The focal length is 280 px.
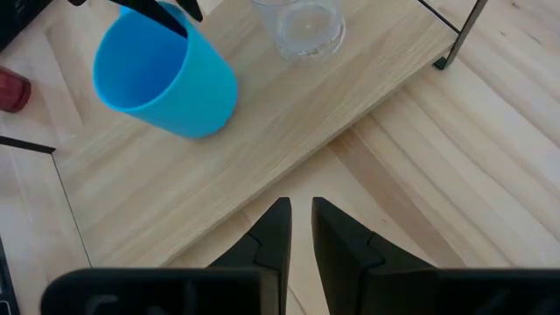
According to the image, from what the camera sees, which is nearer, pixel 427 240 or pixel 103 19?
pixel 427 240

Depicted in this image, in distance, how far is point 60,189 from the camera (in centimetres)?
39.0

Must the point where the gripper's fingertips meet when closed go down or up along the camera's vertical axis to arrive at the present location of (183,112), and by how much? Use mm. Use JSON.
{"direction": "up", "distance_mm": 55}

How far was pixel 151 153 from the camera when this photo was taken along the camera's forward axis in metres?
0.298

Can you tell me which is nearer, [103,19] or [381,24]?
[381,24]

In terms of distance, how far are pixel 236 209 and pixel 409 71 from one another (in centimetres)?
19.2

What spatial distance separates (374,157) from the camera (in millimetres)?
273

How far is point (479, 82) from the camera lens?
10.18 inches

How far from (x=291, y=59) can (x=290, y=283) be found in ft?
0.703

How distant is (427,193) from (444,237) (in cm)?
3.9

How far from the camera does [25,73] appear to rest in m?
0.467

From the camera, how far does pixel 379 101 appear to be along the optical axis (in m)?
0.243

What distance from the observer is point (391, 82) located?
0.239m

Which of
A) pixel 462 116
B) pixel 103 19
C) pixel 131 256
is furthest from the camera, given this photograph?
pixel 103 19

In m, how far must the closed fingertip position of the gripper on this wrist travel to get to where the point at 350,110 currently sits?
0.157

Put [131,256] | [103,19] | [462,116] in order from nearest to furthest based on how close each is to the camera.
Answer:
[462,116]
[131,256]
[103,19]

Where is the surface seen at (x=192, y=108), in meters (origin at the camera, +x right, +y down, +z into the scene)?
(-0.067, -0.040, 0.221)

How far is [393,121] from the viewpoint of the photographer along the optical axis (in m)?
0.275

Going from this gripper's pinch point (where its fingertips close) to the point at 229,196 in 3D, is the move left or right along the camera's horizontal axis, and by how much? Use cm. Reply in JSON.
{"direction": "left", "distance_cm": 5.7}

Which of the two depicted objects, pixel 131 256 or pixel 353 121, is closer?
pixel 353 121

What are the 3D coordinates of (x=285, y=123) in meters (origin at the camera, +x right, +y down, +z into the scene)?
(0.006, -0.033, 0.261)

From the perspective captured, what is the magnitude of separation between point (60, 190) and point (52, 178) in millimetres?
28

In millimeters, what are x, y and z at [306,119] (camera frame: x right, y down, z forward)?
(24, -37, 256)

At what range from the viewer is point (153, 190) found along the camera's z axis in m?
0.288

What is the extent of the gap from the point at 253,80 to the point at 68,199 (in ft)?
0.820

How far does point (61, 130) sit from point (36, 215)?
0.408 ft

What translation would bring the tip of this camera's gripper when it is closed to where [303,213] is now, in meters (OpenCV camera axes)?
(0.013, 0.035, 0.173)
